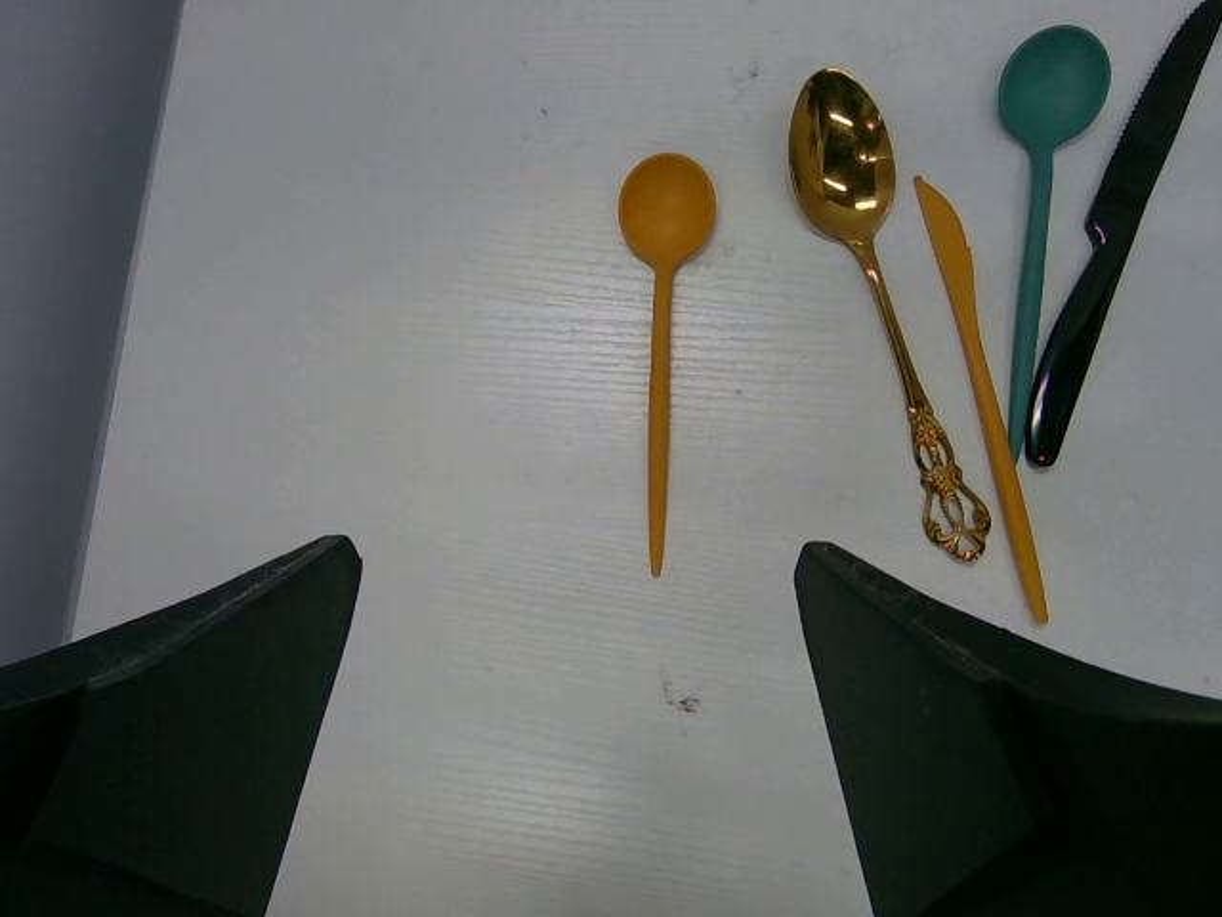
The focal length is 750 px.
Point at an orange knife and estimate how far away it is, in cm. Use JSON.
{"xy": [972, 365], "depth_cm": 29.9}
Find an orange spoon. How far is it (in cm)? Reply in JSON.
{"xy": [659, 365], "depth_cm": 31.5}
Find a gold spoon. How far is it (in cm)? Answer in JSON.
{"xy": [842, 144], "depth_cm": 29.4}
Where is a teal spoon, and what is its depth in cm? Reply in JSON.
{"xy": [1054, 88], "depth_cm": 29.6}
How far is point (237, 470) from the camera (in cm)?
34.1
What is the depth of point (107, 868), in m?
0.077
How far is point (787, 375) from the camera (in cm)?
31.1
